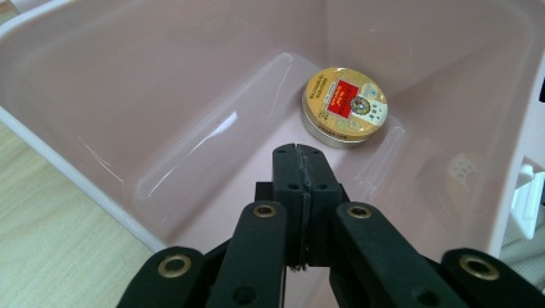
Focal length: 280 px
[request] How far into the scene is the spot at (x=486, y=45), counting from the camera in inches?
[reply] 6.8in
[request] camera to the tin @ (x=346, y=107) distance pls
Report lengths in inches.
[reply] 8.7in
[request] Is the spot at (x=352, y=168) located more distant from the camera compared to the spot at (x=134, y=208)? Return a boolean.
[reply] true
[request] what's the gap in depth from the spot at (x=117, y=73) to the spot at (x=297, y=293)
Report lengths in inches.
[reply] 1.8in
